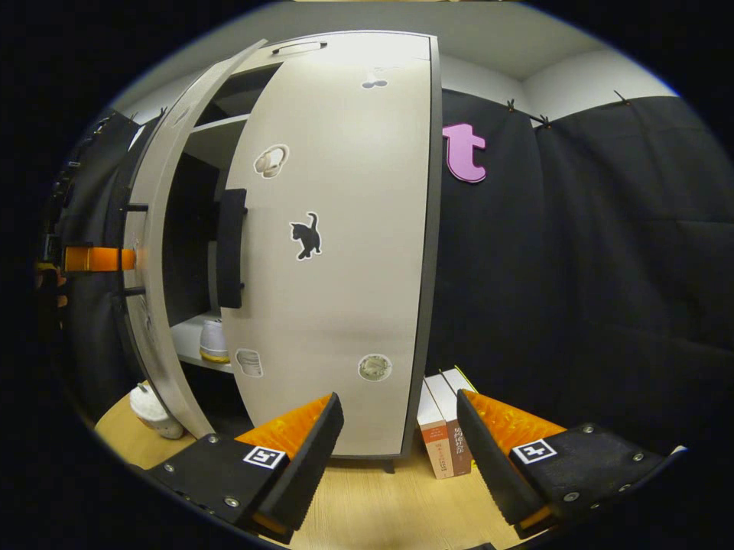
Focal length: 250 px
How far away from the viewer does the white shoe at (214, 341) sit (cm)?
30.8
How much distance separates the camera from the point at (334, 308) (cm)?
28.5
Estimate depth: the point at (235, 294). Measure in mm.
243
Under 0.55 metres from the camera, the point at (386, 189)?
yes
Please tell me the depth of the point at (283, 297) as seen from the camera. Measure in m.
0.280
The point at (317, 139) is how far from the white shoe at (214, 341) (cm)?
35.3
